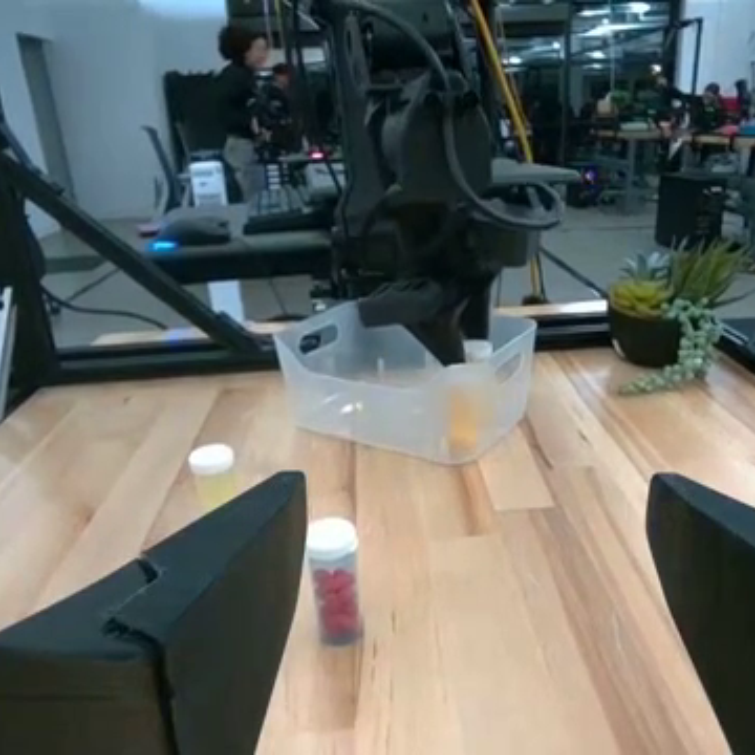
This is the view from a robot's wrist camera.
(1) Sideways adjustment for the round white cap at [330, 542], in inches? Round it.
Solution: Probably 2in left.
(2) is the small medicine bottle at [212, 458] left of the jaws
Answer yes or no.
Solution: yes
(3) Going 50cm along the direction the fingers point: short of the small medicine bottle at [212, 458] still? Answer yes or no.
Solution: no
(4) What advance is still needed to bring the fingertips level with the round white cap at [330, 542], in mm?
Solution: 191mm ahead.
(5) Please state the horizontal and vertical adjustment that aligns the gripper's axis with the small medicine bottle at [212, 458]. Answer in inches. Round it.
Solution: Go 5in left and 5in down.
